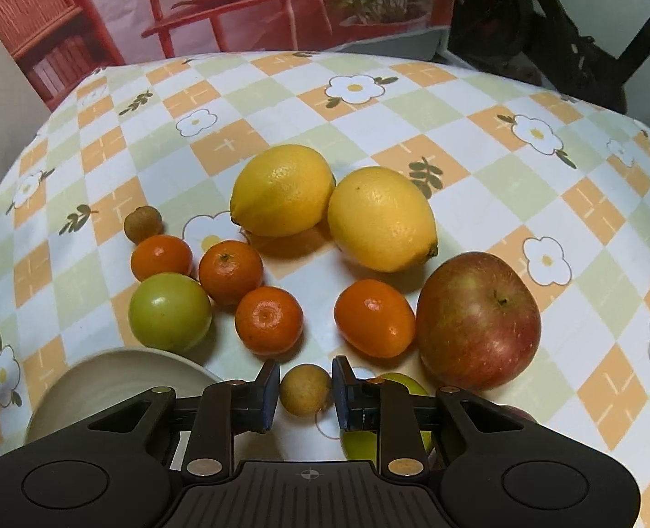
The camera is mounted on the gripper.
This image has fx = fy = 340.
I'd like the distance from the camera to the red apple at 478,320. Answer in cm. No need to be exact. 13 cm
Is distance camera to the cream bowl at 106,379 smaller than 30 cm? yes
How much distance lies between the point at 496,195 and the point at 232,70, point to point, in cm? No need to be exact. 31 cm
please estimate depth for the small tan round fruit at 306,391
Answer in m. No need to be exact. 0.13 m
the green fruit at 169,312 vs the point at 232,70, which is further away the point at 232,70
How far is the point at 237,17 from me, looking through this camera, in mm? 655 mm
